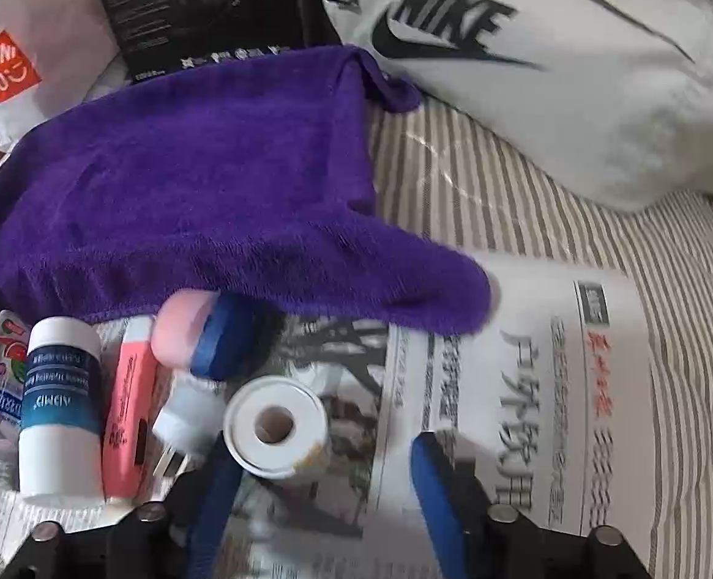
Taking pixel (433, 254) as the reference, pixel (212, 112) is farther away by 129 mm.
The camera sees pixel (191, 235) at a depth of 131 mm.
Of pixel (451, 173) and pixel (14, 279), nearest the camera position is pixel (14, 279).
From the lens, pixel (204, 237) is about 129 mm away.
